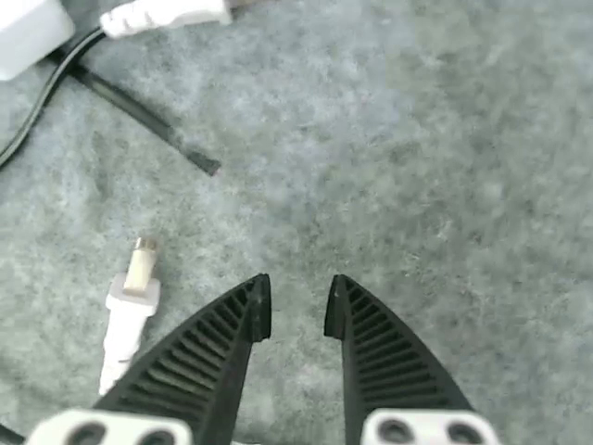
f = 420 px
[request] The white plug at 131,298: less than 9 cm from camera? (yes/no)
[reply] no
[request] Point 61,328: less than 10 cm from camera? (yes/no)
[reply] no
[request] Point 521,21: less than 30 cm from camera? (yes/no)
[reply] yes
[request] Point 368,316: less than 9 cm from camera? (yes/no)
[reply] no
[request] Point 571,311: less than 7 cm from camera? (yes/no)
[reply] no
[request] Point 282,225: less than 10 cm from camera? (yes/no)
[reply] no
